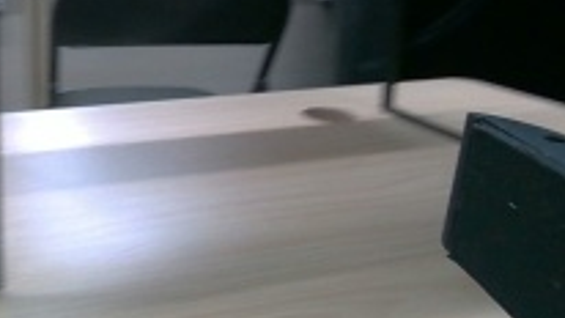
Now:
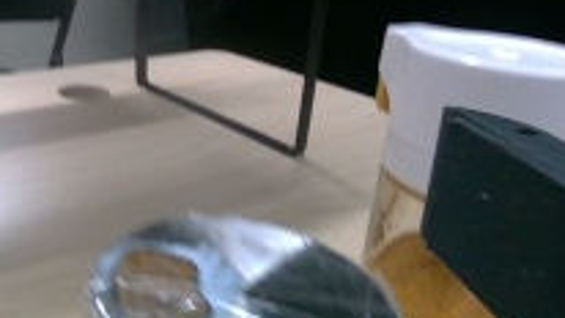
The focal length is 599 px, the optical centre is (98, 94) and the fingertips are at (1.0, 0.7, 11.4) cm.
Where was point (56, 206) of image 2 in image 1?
[307, 227]
